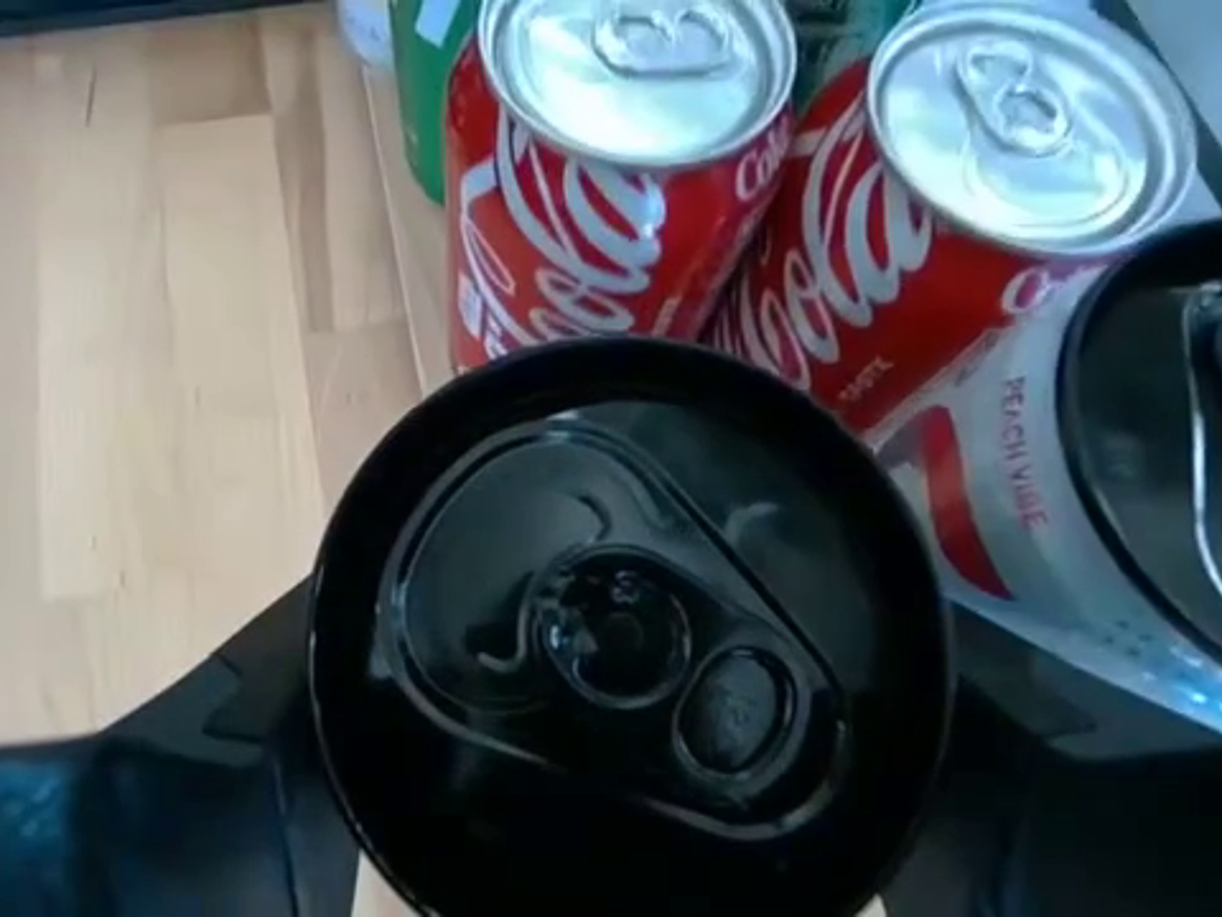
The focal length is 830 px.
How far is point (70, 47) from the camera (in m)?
0.35
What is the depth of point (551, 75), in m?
0.14
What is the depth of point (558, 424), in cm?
8.5
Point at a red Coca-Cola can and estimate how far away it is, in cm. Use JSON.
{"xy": [617, 110], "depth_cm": 13.9}
